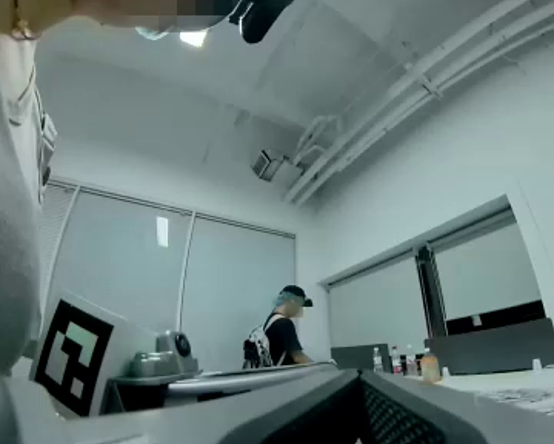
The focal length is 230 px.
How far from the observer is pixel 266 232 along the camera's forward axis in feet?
8.851

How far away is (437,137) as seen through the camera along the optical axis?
1.520 m

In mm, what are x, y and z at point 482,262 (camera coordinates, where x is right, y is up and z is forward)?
(1318, -235, 1094)

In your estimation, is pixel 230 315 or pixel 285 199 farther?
pixel 285 199

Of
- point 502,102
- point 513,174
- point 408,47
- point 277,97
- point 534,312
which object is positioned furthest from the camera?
point 277,97

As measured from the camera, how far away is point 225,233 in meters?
2.516

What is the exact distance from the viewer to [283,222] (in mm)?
2818

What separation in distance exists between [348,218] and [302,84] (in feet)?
5.216

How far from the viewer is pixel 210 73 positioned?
8.545ft

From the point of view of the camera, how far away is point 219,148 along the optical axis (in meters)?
2.933

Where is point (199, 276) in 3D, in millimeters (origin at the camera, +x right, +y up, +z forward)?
(-744, -490, 2232)

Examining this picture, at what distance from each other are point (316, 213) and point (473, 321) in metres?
2.251

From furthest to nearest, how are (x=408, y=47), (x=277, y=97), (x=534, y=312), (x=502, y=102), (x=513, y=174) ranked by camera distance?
(x=277, y=97) > (x=408, y=47) > (x=502, y=102) > (x=513, y=174) > (x=534, y=312)

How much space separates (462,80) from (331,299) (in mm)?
2549

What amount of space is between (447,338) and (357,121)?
5.996ft

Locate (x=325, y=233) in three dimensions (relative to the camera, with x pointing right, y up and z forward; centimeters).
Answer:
(55.8, -12.9, 269.9)

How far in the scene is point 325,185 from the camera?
2.997m

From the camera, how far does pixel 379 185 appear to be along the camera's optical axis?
6.648 ft

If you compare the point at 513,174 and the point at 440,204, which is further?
the point at 440,204

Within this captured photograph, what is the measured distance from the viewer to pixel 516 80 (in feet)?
3.116

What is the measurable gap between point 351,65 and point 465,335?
8.696 feet

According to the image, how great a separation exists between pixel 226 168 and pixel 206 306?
1.544 meters

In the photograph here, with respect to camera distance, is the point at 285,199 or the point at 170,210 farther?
the point at 285,199
